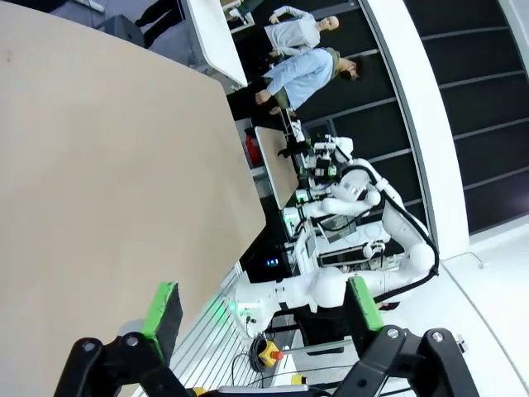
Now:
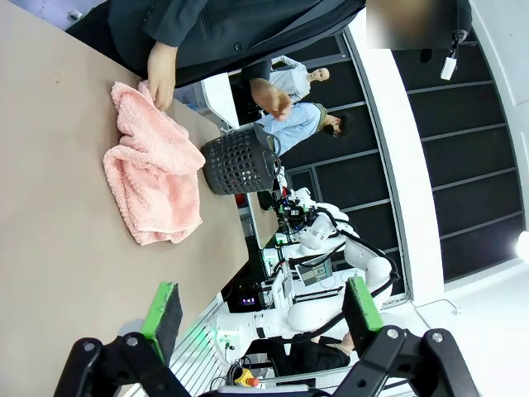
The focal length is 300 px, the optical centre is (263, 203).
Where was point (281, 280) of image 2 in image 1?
[304, 239]
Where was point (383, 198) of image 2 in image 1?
[404, 148]
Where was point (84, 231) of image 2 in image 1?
[57, 228]
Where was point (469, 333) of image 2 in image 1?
[496, 288]
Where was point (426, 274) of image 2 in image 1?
[450, 225]
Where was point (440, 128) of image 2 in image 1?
[458, 75]
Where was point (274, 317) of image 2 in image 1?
[296, 289]
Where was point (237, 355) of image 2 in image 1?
[260, 327]
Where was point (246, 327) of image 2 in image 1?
[267, 298]
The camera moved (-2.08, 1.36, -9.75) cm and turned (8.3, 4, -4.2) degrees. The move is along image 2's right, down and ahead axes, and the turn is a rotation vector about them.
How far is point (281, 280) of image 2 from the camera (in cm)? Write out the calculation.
In image 1: (304, 239)
Lens distortion: small
Corrected for the turn = (304, 239) rotated by (-8.3, -4, 4.2) degrees = (279, 286)
Parallax in y = 286 - 280 = 6 px, too small to triangulate
Depth by eye ≈ 248.6 cm
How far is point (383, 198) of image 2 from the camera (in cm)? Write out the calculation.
In image 1: (404, 148)
Lens distortion: too large to triangulate
Depth by eye ≈ 483.5 cm
